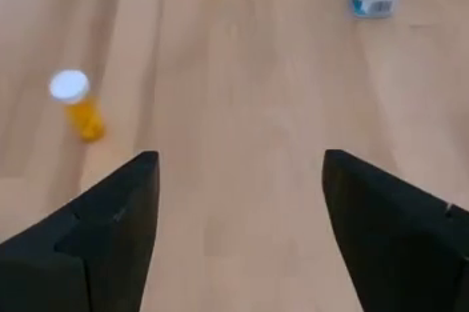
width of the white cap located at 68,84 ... 2.8 cm.
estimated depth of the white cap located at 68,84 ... 30.3 cm.
